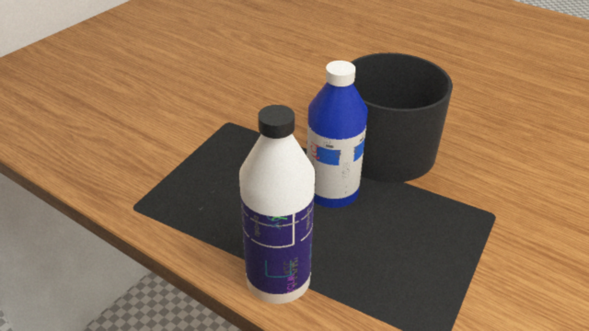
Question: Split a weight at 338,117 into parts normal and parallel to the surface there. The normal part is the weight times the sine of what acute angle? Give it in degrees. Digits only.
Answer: 30

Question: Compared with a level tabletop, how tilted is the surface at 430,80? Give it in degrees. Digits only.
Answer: 90

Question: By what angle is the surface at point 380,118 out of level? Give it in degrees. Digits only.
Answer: 90

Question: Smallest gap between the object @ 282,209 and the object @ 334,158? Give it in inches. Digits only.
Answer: 3

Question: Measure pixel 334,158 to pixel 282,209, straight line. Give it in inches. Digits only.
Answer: 6

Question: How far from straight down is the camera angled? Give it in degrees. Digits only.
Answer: 50

